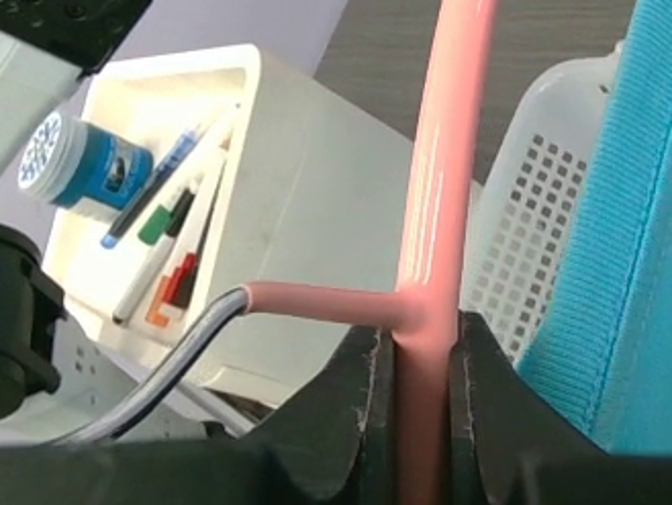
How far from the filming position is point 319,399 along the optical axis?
9.8 cm

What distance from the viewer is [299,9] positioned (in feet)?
3.21

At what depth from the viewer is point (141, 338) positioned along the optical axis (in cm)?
50.8

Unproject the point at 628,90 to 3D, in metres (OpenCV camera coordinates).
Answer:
(0.051, -0.028, 0.132)

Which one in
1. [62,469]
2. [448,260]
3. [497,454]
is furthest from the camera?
[448,260]

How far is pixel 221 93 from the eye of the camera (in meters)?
0.55

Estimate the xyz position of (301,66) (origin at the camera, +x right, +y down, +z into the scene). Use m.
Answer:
(-0.041, -0.230, 0.994)

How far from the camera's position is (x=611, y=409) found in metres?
0.13

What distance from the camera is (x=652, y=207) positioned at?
130mm

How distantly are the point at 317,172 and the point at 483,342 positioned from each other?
37.3 centimetres

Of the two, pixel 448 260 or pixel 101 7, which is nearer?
pixel 448 260

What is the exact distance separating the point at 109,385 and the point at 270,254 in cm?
12.8

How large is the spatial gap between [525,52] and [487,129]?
0.08 metres

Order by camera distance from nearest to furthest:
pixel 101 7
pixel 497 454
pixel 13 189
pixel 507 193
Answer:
pixel 497 454
pixel 101 7
pixel 507 193
pixel 13 189

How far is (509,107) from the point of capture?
27.48 inches

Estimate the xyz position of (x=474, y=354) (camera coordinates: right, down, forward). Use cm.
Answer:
(2.0, 1.4, 11.2)

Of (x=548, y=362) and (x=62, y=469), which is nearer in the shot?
(x=62, y=469)

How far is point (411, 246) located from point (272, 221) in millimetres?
357

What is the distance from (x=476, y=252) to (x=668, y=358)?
15.57 inches

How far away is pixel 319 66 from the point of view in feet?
3.23

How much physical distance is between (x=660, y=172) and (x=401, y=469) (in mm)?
66

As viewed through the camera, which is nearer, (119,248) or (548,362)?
(548,362)

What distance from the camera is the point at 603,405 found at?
125mm
